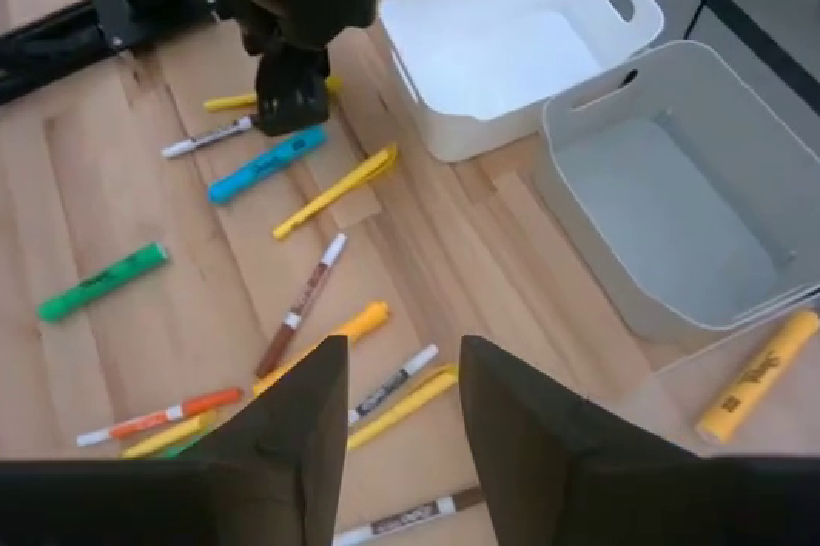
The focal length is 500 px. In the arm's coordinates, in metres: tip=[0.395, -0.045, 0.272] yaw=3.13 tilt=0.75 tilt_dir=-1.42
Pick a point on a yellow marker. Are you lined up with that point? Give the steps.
Yellow marker: pixel (720, 423)
Going straight down, the gripper lands at: (429, 435)
Gap right in the image ≈ 0.194 m
Gap up in the image ≈ 0.006 m
Image right, in the arm's axes = (cos(yaw), sin(yaw)) = (cos(3.13), sin(3.13)) = (-1.000, 0.012)
Image up, in the arm's axes = (-sin(yaw), cos(yaw)) = (-0.012, -1.000)
Move = gap right × image right + gap up × image up = 0.194 × (-1.000, 0.012) + 0.006 × (-0.012, -1.000) = (-0.194, -0.004) m
Target = tip + move = (0.395, -0.045) + (-0.194, -0.004) = (0.201, -0.049) m
Distance to move = √((-0.194)² + (-0.004)²) = 0.194 m
Lined up (within 0.02 m)? 0.194 ≥ 0.02, so no
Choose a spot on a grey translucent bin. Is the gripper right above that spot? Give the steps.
Grey translucent bin: pixel (706, 213)
Going straight down, the gripper lands at: (429, 435)
Gap right in the image ≈ 0.228 m
Gap up in the image ≈ 0.169 m
Image right, in the arm's axes = (cos(yaw), sin(yaw)) = (cos(3.13), sin(3.13)) = (-1.000, 0.012)
Image up, in the arm's axes = (-sin(yaw), cos(yaw)) = (-0.012, -1.000)
Move = gap right × image right + gap up × image up = 0.228 × (-1.000, 0.012) + 0.169 × (-0.012, -1.000) = (-0.230, -0.166) m
Target = tip + move = (0.395, -0.045) + (-0.230, -0.166) = (0.165, -0.211) m
Distance to move = √((-0.230)² + (-0.166)²) = 0.284 m
Lined up (within 0.02 m)? 0.284 ≥ 0.02, so no
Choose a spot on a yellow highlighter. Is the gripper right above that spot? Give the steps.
Yellow highlighter: pixel (370, 320)
Going straight down, the gripper lands at: (429, 435)
Gap right in the image ≈ -0.042 m
Gap up in the image ≈ 0.086 m
Image right, in the arm's axes = (cos(yaw), sin(yaw)) = (cos(3.13), sin(3.13)) = (-1.000, 0.012)
Image up, in the arm's axes = (-sin(yaw), cos(yaw)) = (-0.012, -1.000)
Move = gap right × image right + gap up × image up = -0.042 × (-1.000, 0.012) + 0.086 × (-0.012, -1.000) = (0.041, -0.087) m
Target = tip + move = (0.395, -0.045) + (0.041, -0.087) = (0.436, -0.132) m
Distance to move = √(0.041² + (-0.087)²) = 0.096 m
Lined up (within 0.02 m)? 0.096 ≥ 0.02, so no
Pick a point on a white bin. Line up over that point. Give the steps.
White bin: pixel (494, 50)
Going straight down, the gripper lands at: (429, 435)
Gap right in the image ≈ 0.077 m
Gap up in the image ≈ 0.350 m
Image right, in the arm's axes = (cos(yaw), sin(yaw)) = (cos(3.13), sin(3.13)) = (-1.000, 0.012)
Image up, in the arm's axes = (-sin(yaw), cos(yaw)) = (-0.012, -1.000)
Move = gap right × image right + gap up × image up = 0.077 × (-1.000, 0.012) + 0.350 × (-0.012, -1.000) = (-0.081, -0.349) m
Target = tip + move = (0.395, -0.045) + (-0.081, -0.349) = (0.314, -0.394) m
Distance to move = √((-0.081)² + (-0.349)²) = 0.358 m
Lined up to begin with (within 0.02 m)? 0.358 ≥ 0.02, so no
